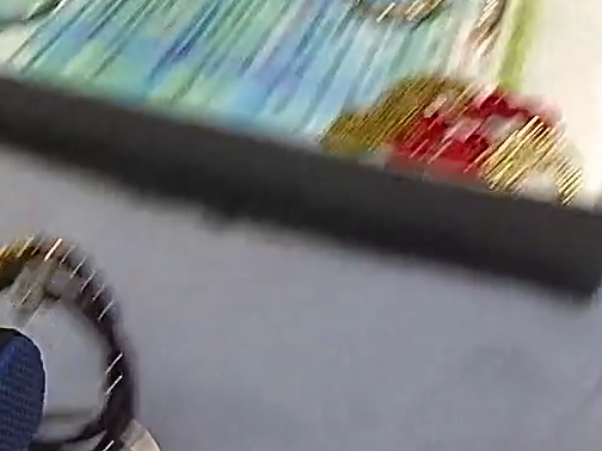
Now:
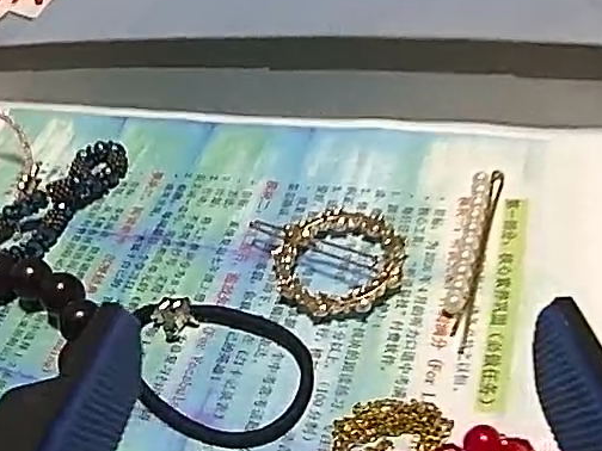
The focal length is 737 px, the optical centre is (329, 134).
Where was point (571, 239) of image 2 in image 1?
out of view
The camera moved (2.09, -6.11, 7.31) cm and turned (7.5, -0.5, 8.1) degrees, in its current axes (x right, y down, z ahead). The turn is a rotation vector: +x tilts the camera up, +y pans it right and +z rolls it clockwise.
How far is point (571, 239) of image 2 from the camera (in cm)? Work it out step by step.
In image 1: out of view, so can't triangulate
Estimated depth ≈ 21.3 cm
